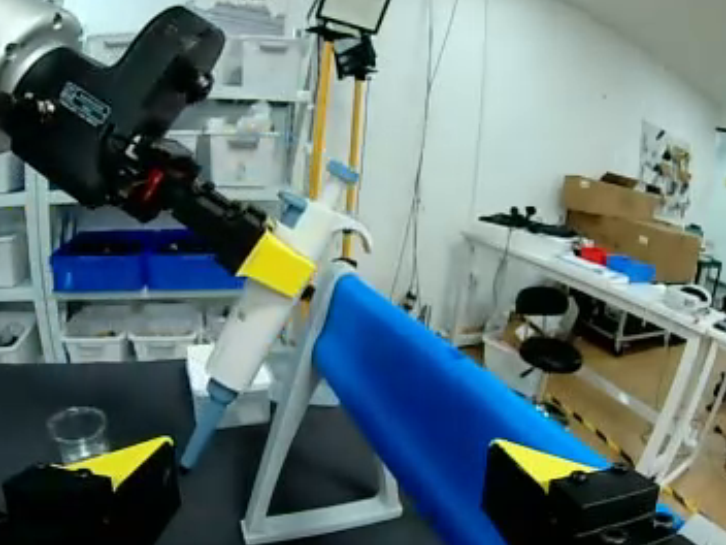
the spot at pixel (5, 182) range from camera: 136 centimetres
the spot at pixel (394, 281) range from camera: 274 centimetres
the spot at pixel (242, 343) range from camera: 24 centimetres
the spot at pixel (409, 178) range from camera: 260 centimetres
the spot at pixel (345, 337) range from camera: 28 centimetres
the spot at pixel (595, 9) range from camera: 267 centimetres
